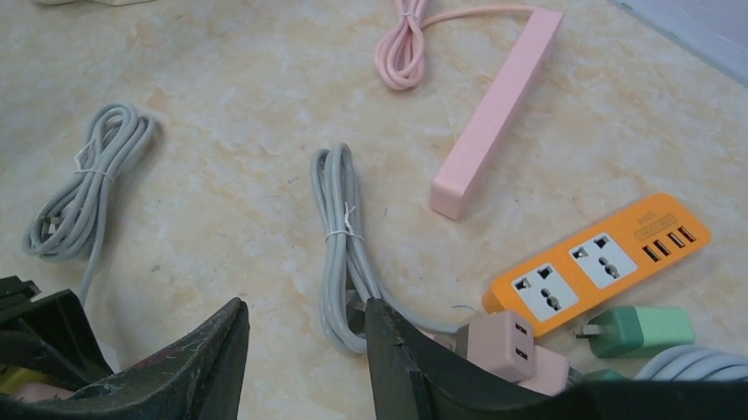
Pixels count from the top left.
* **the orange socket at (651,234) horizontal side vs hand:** right
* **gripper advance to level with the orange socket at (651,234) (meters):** 0.13
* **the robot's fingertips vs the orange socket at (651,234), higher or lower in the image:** lower
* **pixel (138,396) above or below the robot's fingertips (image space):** below
